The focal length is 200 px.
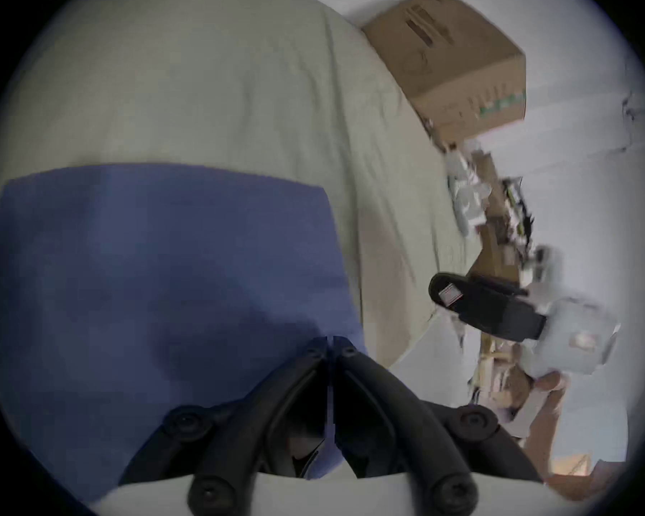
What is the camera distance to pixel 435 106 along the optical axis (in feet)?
1.756

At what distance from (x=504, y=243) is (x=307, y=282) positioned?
62.19 inches

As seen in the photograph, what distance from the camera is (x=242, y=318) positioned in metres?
0.098

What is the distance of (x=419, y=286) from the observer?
253 millimetres

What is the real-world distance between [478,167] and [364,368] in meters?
1.767

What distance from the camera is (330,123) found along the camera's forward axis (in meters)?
0.187

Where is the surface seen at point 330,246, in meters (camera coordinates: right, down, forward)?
(0.006, -0.009, 0.151)

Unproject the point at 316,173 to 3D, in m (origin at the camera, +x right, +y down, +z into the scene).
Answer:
(-0.005, -0.070, 0.162)

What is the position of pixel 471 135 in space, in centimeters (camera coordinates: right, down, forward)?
(74.7, -62.1, 72.3)

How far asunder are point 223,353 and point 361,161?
219 mm

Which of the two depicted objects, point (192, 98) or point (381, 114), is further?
point (381, 114)

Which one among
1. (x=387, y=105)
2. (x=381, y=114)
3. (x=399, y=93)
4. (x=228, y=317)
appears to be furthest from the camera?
(x=399, y=93)

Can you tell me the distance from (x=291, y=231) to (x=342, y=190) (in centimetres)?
7.7

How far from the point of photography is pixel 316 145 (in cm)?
16.8

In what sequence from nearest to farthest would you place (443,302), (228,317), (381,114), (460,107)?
1. (228,317)
2. (443,302)
3. (381,114)
4. (460,107)

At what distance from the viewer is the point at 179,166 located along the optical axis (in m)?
0.092

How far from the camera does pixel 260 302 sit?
0.350 ft

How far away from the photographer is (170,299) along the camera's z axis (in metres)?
0.078

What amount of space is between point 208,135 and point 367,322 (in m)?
0.193

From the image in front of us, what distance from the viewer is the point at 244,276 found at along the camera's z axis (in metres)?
0.104

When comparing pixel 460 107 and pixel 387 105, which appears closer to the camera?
pixel 387 105

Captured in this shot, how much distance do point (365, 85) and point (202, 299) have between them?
1.374 ft

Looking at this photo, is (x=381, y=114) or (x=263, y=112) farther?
(x=381, y=114)
